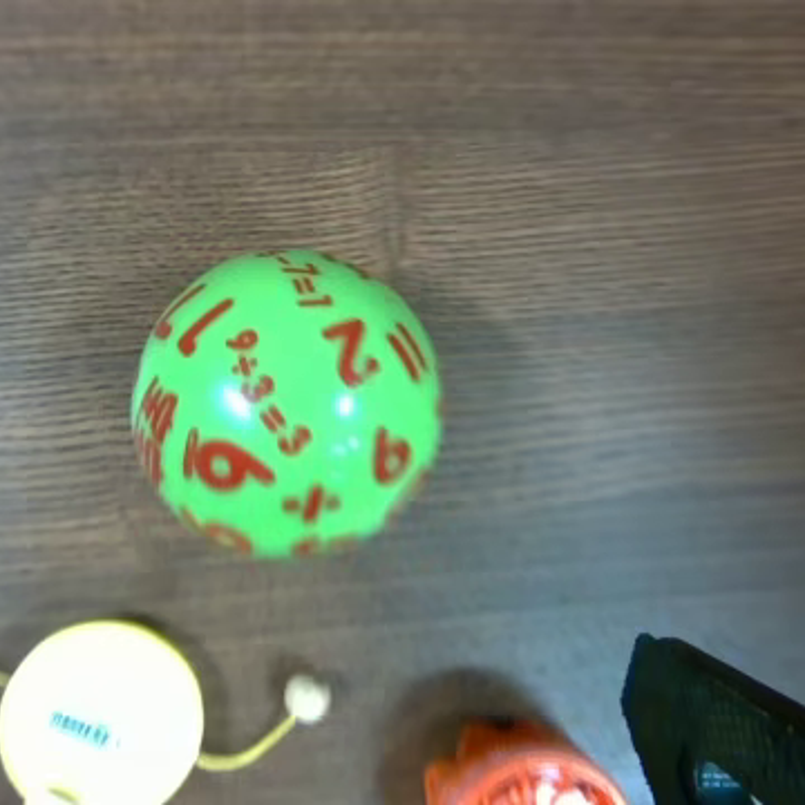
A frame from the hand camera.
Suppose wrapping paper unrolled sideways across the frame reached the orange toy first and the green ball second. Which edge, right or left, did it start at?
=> right
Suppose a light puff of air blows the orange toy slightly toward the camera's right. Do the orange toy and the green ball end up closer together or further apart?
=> further apart
